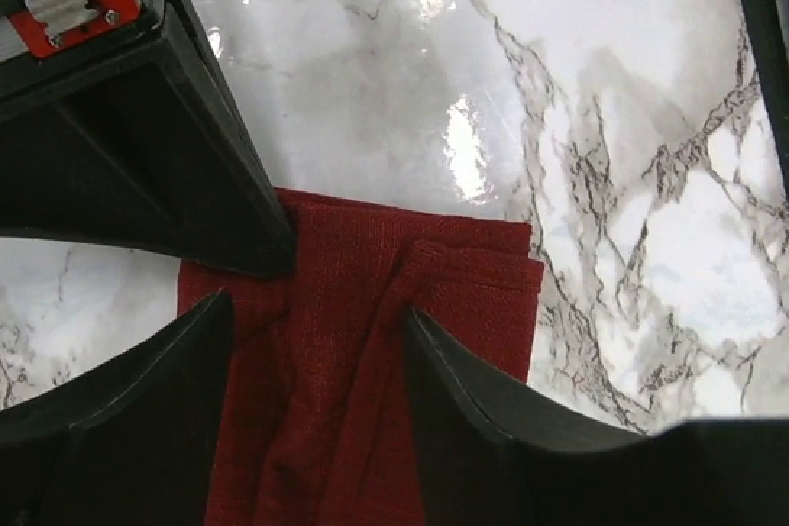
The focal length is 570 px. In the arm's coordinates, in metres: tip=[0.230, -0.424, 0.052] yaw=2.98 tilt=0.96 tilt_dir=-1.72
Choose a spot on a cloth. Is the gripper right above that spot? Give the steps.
Cloth: at (313, 510)
Going straight down, the gripper lands at: (315, 319)
Error right in the picture: about -0.001 m
Error up in the picture: about -0.057 m
Picture right, in the arm's axes = (cos(yaw), sin(yaw)) = (cos(2.98), sin(2.98)) = (-0.987, 0.161)
Picture up, in the arm's axes = (-sin(yaw), cos(yaw)) = (-0.161, -0.987)
Move = error right * picture right + error up * picture up = -0.001 * (-0.987, 0.161) + (-0.057) * (-0.161, -0.987) = (0.010, 0.056) m
New position = tip + move = (0.230, -0.424) + (0.010, 0.056) = (0.240, -0.368) m
Distance to move = sqrt(0.010^2 + 0.056^2) = 0.057 m
Lined up (within 0.02 m)? 0.057 >= 0.02, so no
